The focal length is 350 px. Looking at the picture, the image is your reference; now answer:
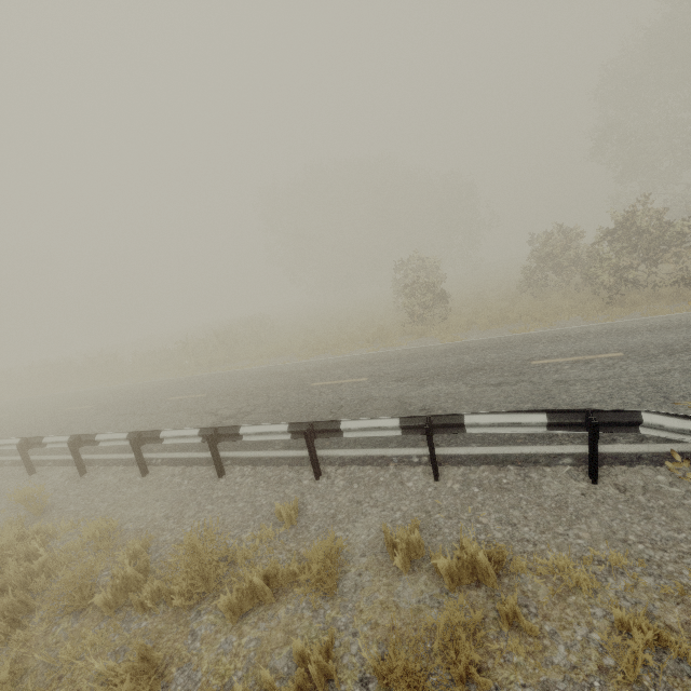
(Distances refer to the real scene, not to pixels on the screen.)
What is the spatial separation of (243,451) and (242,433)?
902mm

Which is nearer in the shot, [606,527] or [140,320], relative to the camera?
[606,527]

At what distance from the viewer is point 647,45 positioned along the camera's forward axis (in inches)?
957

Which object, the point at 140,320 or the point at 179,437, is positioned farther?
the point at 140,320

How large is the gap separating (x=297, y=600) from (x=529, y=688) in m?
2.15

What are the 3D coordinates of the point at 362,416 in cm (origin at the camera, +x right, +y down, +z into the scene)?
(36, 150, 733)

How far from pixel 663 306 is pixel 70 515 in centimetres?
1708

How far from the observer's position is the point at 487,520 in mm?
4109

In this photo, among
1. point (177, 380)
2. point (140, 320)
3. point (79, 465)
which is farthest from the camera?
point (140, 320)

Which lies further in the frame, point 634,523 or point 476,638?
point 634,523

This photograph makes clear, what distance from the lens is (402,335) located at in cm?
1602

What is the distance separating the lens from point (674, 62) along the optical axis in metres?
24.0

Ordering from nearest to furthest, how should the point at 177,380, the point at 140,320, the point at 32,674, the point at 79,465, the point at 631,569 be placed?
the point at 631,569 < the point at 32,674 < the point at 79,465 < the point at 177,380 < the point at 140,320

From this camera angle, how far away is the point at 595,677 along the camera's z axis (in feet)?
8.16

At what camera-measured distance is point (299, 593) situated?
11.0ft

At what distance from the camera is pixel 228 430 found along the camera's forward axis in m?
6.49

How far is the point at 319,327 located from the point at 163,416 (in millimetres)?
13737

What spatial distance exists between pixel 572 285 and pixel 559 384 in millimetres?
13612

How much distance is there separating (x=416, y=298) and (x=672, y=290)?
9110 mm

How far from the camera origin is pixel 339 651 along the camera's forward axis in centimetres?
304

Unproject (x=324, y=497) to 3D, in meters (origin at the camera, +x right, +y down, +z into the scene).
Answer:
(-0.32, 2.30, 5.25)
